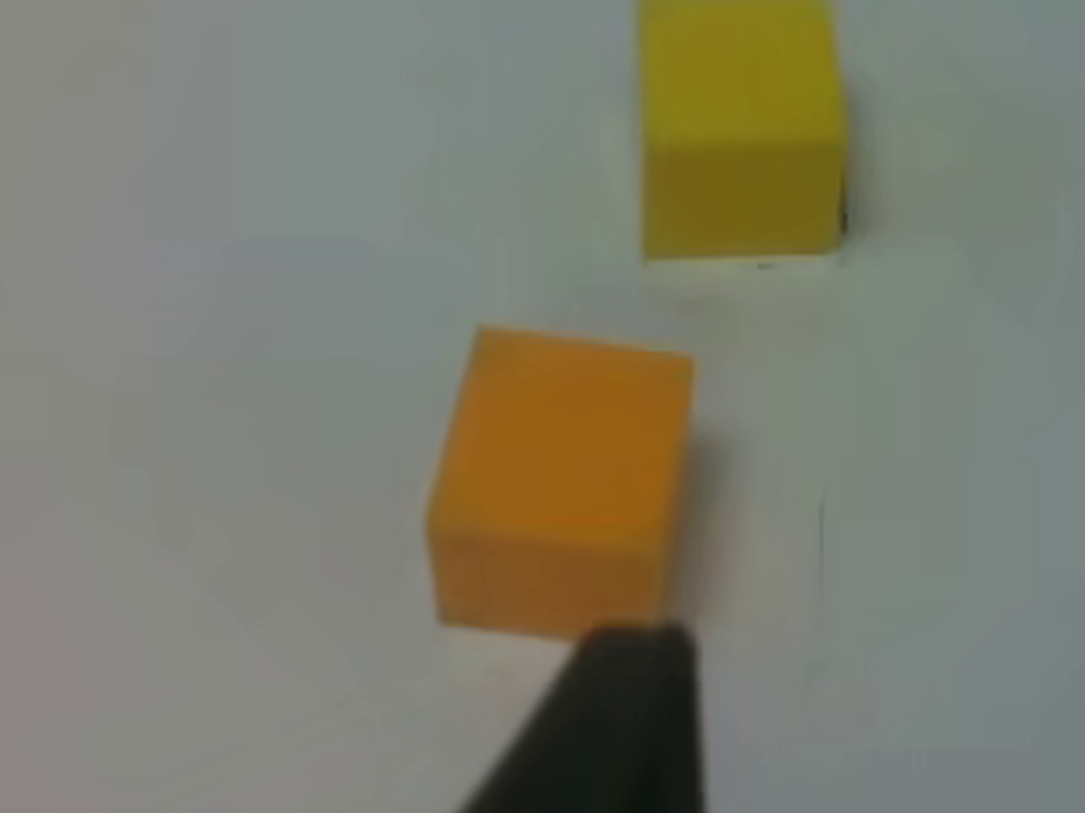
1. Relative to the yellow cube @ (738, 118), is the orange cube @ (559, 480) on the left or the right in the image?
left
2. The orange cube @ (559, 480) stays where it is. Does the yellow cube @ (738, 118) need to move up or down in the image to get there?
down
3. Can you confirm whether the orange cube @ (559, 480) is narrower than 9 centimeters? (yes/no)
yes
